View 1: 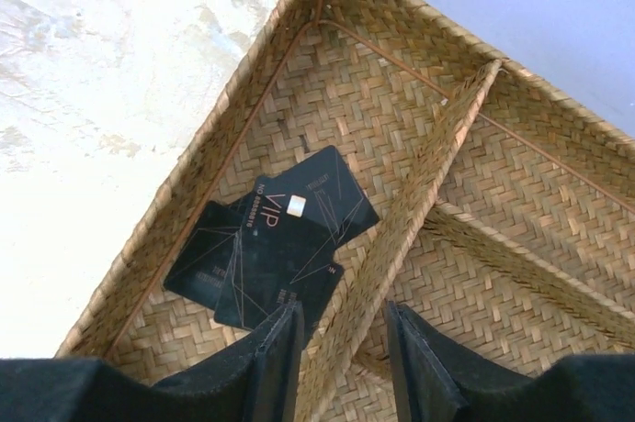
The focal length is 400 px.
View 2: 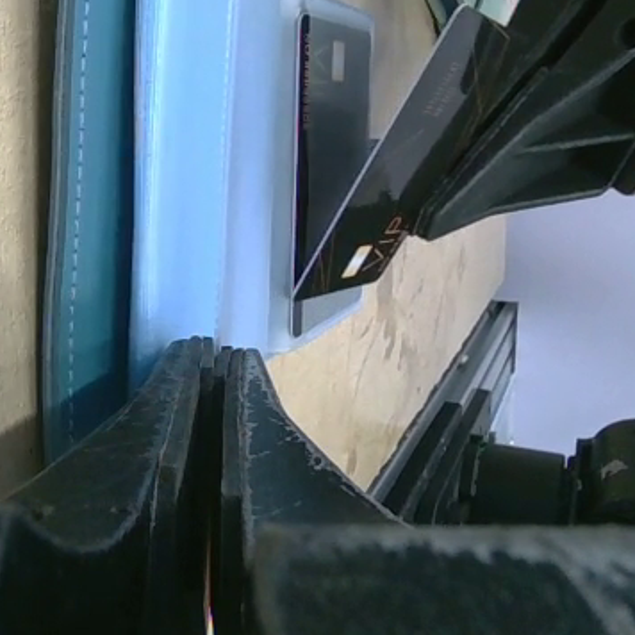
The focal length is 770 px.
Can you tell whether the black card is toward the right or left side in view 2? right
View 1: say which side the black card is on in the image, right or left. left
